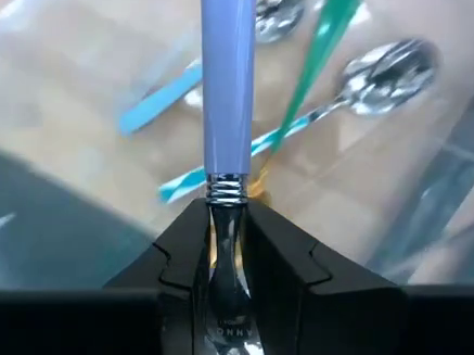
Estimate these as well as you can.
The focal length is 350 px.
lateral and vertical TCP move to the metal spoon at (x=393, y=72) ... Right by 12.1 centimeters and up by 2.7 centimeters.
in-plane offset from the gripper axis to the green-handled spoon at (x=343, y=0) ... Right by 8.7 centimeters and up by 7.2 centimeters.
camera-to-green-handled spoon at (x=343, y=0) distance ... 23.7 centimeters.
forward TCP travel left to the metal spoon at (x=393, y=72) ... 14.7 centimeters.
